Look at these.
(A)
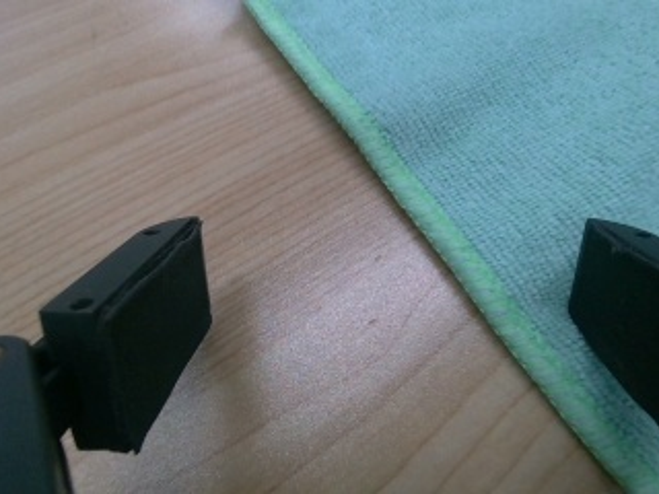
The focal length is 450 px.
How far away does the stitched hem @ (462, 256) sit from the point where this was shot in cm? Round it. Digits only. 11
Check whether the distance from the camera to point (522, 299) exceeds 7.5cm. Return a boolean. true
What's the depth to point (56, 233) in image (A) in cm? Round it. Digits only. 12
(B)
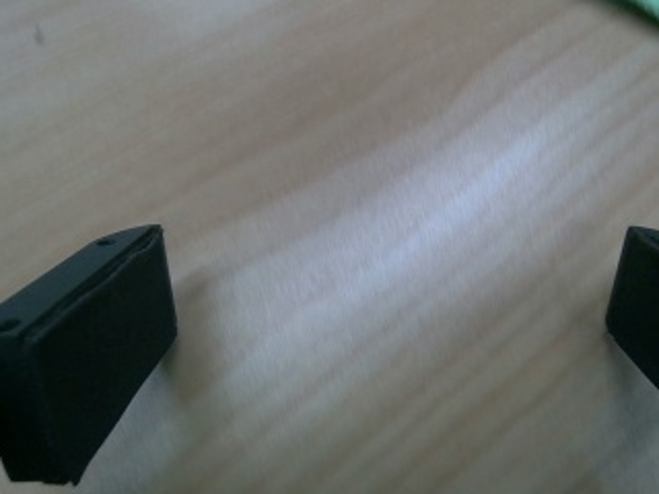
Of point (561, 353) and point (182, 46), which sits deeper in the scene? point (182, 46)
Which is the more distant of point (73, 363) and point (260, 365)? point (260, 365)
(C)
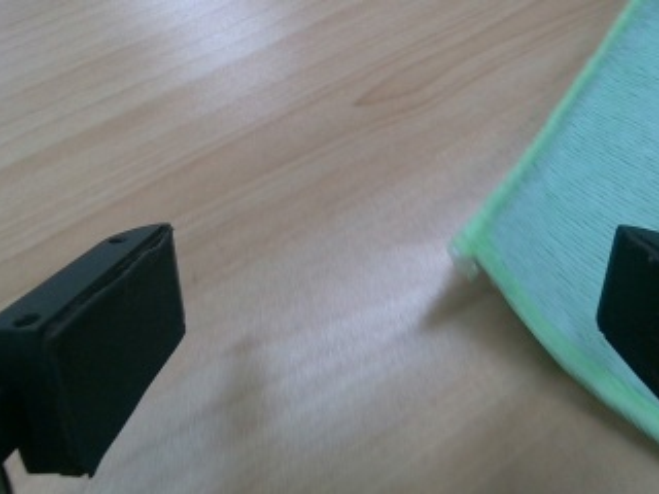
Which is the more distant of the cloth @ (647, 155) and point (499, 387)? cloth @ (647, 155)
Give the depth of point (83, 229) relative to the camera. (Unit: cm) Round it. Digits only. 15
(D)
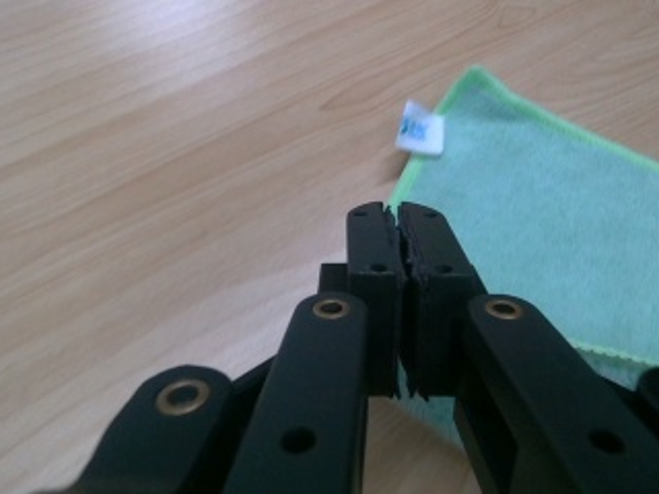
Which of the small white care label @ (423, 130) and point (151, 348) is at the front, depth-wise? point (151, 348)
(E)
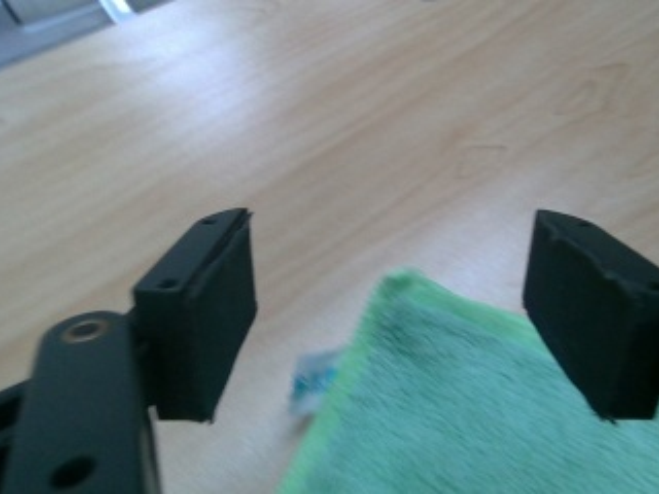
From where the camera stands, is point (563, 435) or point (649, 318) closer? point (649, 318)
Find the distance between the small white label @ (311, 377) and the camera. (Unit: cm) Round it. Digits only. 16
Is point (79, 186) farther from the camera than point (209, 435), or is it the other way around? point (79, 186)
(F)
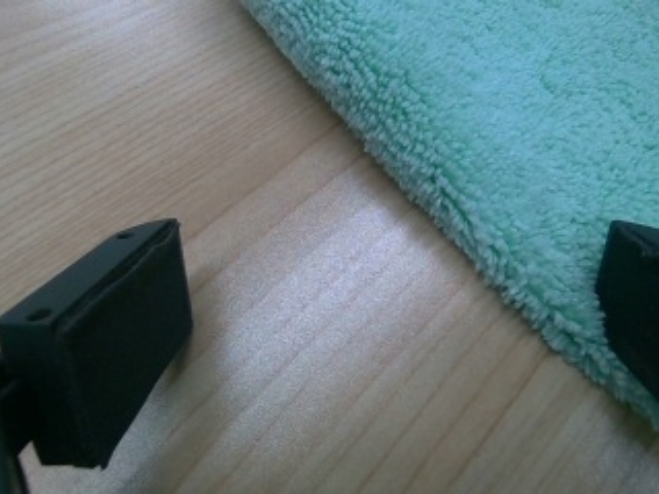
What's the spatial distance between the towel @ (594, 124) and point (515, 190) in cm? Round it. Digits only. 3
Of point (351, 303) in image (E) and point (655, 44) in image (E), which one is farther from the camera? point (655, 44) in image (E)
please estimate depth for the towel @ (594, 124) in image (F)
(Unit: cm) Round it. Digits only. 10
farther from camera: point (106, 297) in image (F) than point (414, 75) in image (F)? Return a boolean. false
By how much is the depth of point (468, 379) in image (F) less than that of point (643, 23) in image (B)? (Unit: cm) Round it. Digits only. 3
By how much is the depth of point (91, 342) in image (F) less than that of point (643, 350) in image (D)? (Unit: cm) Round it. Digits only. 11
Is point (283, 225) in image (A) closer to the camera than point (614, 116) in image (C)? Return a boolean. true
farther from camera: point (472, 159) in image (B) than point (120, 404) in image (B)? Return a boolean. true
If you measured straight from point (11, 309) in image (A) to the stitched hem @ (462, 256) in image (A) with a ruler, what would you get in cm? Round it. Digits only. 11
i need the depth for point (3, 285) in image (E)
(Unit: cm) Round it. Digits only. 19
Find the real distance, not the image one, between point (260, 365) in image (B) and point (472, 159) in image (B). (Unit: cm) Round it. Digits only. 7
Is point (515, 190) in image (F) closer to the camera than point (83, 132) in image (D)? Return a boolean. true
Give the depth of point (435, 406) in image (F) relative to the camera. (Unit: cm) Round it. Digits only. 9
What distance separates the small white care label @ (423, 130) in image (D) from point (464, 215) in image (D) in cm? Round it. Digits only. 4
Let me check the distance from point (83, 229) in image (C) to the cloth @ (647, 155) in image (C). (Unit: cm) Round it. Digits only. 19
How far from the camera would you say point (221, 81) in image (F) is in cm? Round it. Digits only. 13
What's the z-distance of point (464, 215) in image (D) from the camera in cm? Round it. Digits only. 20
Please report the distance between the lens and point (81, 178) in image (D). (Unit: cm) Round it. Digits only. 20
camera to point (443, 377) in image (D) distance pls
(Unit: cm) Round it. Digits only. 8
